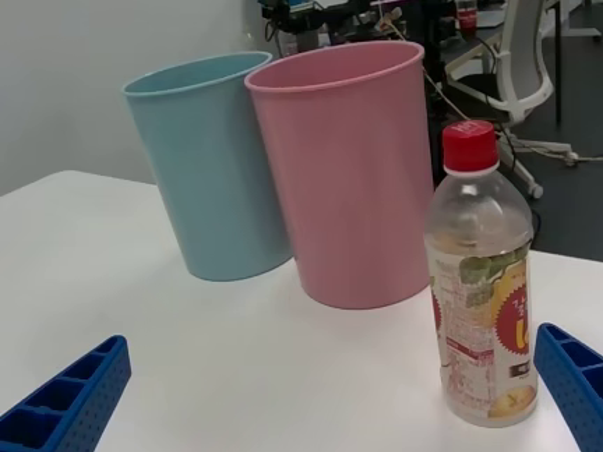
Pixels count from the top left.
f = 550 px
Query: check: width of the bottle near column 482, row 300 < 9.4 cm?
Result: Yes
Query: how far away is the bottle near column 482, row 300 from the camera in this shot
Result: About 33.4 cm
